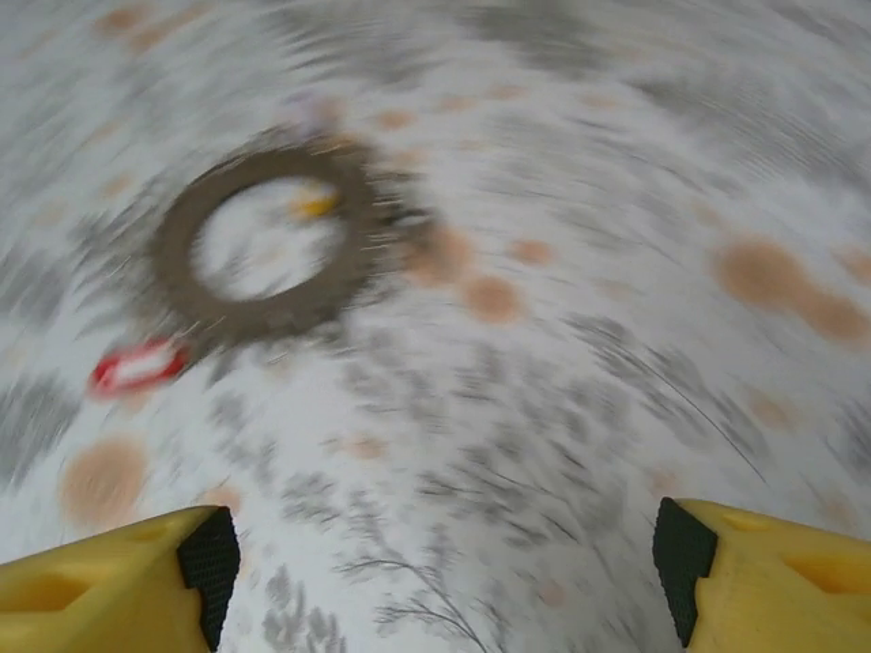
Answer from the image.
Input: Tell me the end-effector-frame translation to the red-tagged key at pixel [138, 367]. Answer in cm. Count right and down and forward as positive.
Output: [-15.4, 6.1, 16.7]
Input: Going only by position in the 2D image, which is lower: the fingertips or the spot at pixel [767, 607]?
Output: The spot at pixel [767, 607].
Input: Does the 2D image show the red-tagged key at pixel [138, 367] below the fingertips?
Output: No.
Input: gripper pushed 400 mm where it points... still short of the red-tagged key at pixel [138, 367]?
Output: No.
